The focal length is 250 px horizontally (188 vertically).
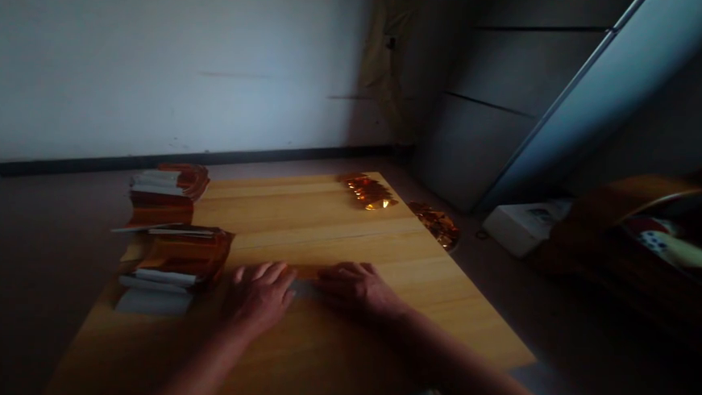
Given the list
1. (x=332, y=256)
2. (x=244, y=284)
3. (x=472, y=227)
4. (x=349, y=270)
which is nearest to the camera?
(x=244, y=284)

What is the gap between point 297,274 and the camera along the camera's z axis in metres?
0.451

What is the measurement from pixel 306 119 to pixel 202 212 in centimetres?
124.6

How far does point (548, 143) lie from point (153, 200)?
1.425 meters

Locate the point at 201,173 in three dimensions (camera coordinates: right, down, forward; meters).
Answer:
(-0.371, -0.079, 0.598)

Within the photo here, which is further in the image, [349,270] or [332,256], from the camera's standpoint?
[332,256]

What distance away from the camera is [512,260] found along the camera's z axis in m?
1.195

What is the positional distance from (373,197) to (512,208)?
98.2cm

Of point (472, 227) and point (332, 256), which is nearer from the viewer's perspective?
point (332, 256)

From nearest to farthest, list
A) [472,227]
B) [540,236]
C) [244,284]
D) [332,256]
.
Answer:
[244,284] < [332,256] < [540,236] < [472,227]

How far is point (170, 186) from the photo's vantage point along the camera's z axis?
1.647 ft

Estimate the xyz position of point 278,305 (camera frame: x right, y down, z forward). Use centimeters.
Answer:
(-10.4, 19.9, 37.2)

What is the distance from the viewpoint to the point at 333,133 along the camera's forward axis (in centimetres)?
173.8

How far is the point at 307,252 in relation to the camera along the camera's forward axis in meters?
0.504

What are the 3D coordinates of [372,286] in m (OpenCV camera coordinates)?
(0.031, 0.176, 0.406)

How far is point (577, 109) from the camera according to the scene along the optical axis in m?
0.979

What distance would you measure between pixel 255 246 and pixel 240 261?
0.049m

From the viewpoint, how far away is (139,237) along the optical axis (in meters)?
0.476

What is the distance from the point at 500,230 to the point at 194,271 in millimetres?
1277

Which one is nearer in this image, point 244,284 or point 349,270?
point 244,284

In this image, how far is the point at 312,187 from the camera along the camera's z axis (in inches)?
26.84

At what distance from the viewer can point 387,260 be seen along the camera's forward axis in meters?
0.510

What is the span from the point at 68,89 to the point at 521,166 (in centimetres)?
234.7
